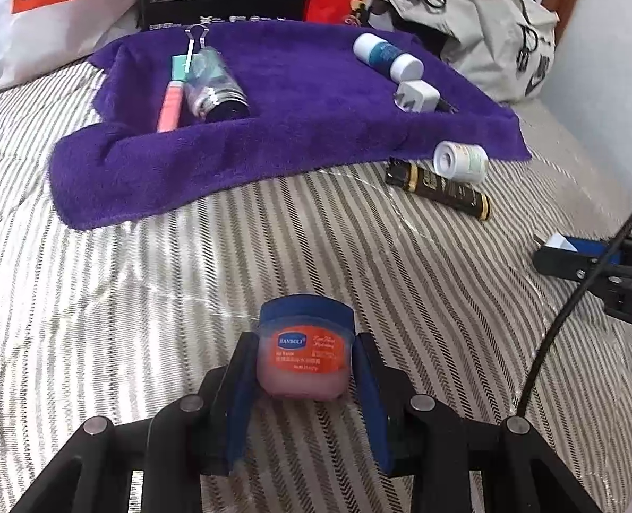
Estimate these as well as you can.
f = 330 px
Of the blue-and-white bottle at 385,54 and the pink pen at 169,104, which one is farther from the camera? blue-and-white bottle
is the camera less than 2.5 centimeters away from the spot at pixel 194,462 nope
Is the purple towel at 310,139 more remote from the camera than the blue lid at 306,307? yep
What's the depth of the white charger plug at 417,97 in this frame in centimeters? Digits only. 24.9
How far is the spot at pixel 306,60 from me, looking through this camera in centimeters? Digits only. 29.3
